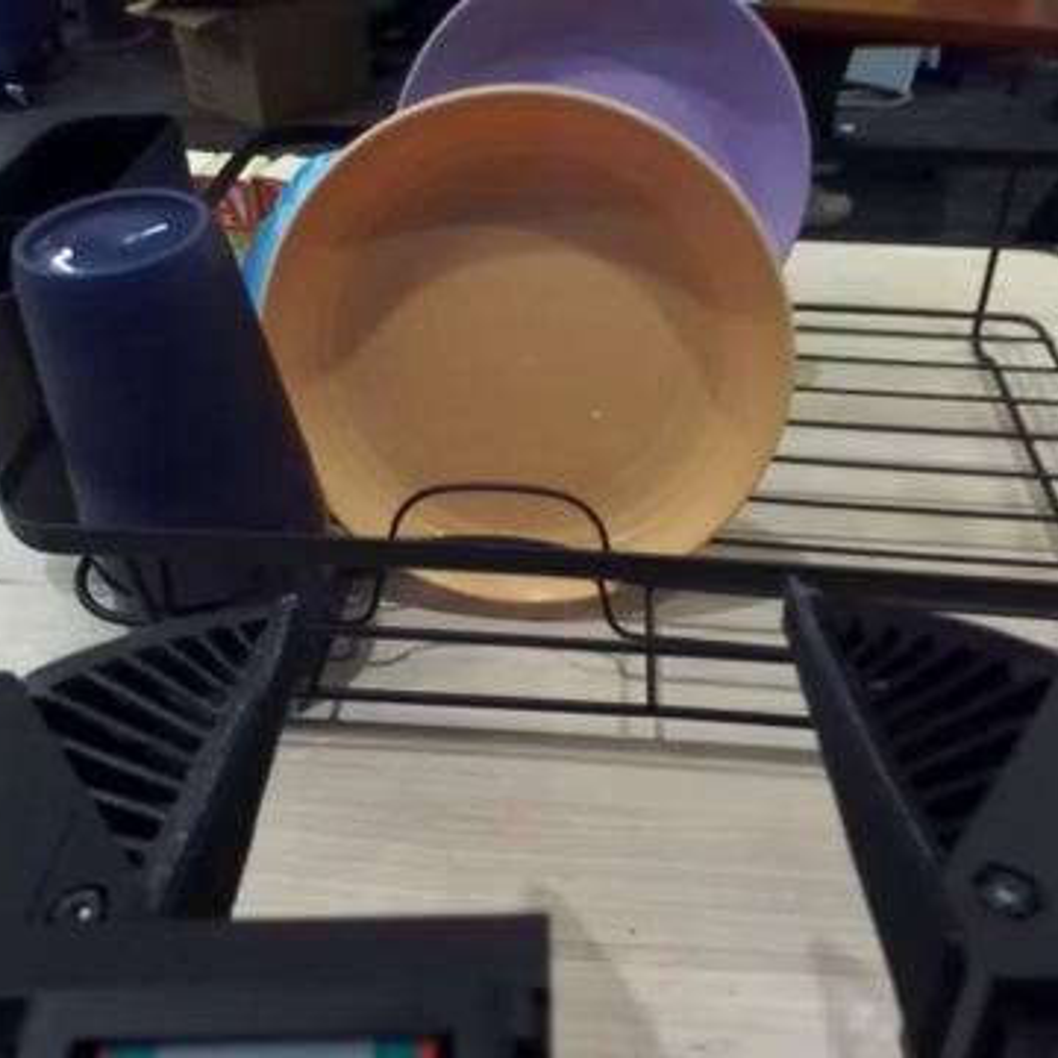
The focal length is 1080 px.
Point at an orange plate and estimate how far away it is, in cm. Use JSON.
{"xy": [527, 310], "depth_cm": 36.2}
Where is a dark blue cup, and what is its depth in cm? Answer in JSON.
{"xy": [160, 383], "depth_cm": 27.9}
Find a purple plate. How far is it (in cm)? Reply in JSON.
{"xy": [683, 57], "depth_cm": 44.5}
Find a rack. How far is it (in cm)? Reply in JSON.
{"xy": [944, 392], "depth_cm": 50.9}
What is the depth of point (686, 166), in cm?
32.3
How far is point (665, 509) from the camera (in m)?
0.379
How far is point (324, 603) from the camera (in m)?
0.357
